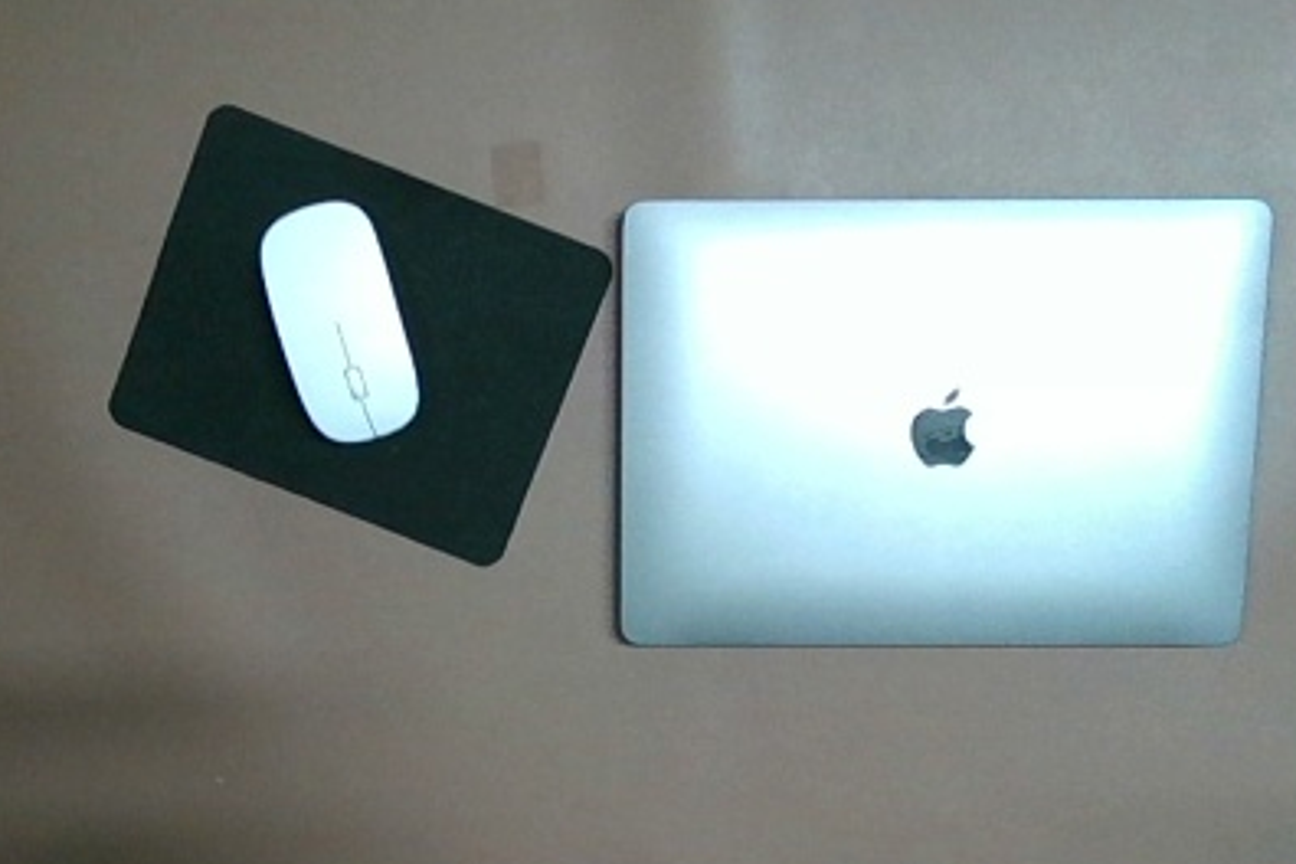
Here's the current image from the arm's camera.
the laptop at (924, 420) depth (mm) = 603
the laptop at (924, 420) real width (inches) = 8
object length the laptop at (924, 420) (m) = 0.30
